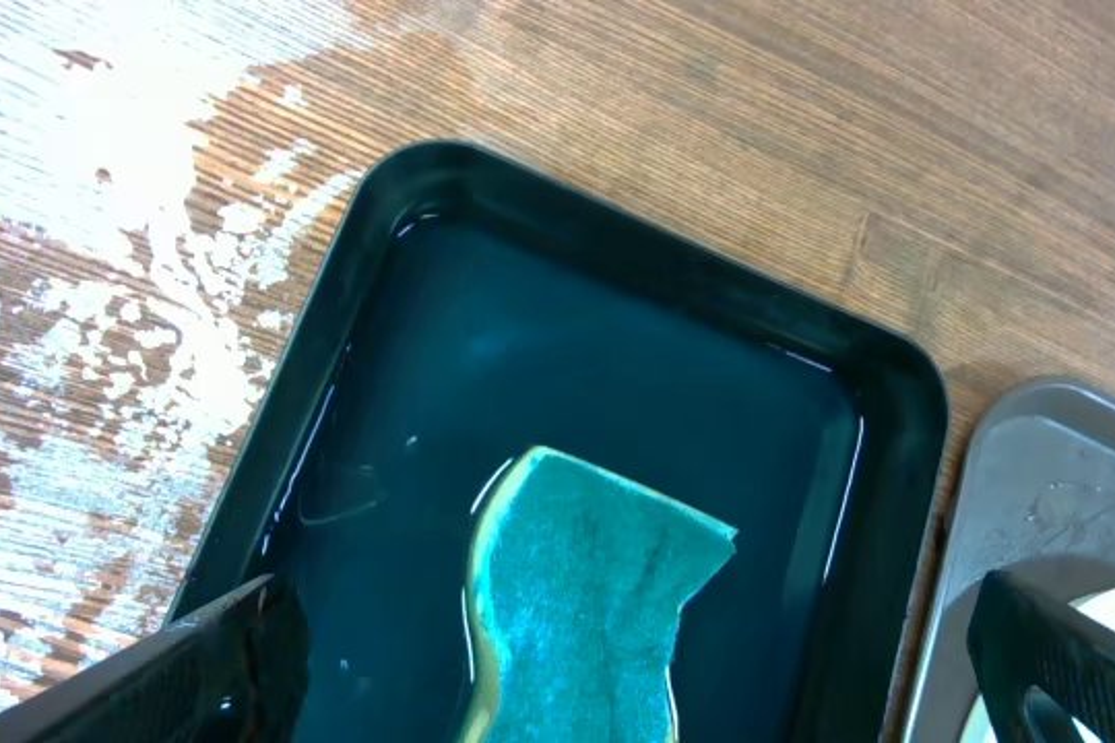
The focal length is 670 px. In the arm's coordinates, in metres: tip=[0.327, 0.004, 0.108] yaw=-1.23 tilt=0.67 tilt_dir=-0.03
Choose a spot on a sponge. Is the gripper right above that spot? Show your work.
Sponge: pixel (591, 589)
Going straight down, the gripper lands at: (543, 549)
Gap right in the picture ~ 0.014 m
Gap up in the picture ~ -0.010 m
Picture right, in the arm's axes = (cos(yaw), sin(yaw)) = (cos(-1.23), sin(-1.23)) = (0.334, -0.942)
Picture up, in the arm's axes = (-sin(yaw), cos(yaw)) = (0.942, 0.334)
Move = gap right * picture right + gap up * picture up = 0.014 * (0.334, -0.942) + (-0.010) * (0.942, 0.334) = (-0.005, -0.017) m
New position = tip + move = (0.327, 0.004) + (-0.005, -0.017) = (0.322, -0.013) m
Length of the move = sqrt((-0.005)**2 + (-0.017)**2) = 0.018 m
Lined up (within 0.02 m)? 0.018 < 0.02, so yes
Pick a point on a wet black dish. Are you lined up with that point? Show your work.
Wet black dish: pixel (655, 238)
Going straight down, the gripper lands at: (543, 549)
Gap right in the picture ~ 0.029 m
Gap up in the picture ~ 0.087 m
Picture right, in the arm's axes = (cos(yaw), sin(yaw)) = (cos(-1.23), sin(-1.23)) = (0.334, -0.942)
Picture up, in the arm's axes = (-sin(yaw), cos(yaw)) = (0.942, 0.334)
Move = gap right * picture right + gap up * picture up = 0.029 * (0.334, -0.942) + 0.087 * (0.942, 0.334) = (0.092, 0.002) m
New position = tip + move = (0.327, 0.004) + (0.092, 0.002) = (0.419, 0.006) m
Length of the move = sqrt(0.092**2 + 0.002**2) = 0.092 m
Lined up (within 0.02 m)? 0.092 >= 0.02, so no
